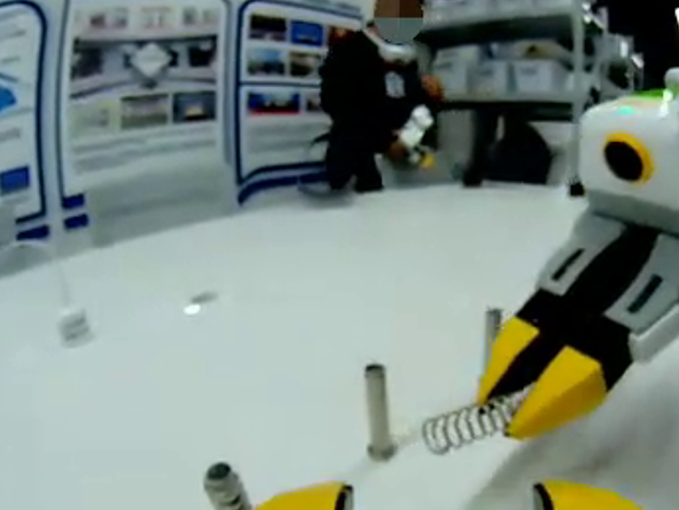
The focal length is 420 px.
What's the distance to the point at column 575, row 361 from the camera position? 0.150 m or so.
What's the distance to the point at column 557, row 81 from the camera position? 2.211 m or so.
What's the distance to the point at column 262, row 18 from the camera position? 2.148 m or so.
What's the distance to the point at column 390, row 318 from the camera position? 0.409 m or so.
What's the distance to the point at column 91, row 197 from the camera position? 0.916 m or so.
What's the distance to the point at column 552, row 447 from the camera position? 0.203 m or so.
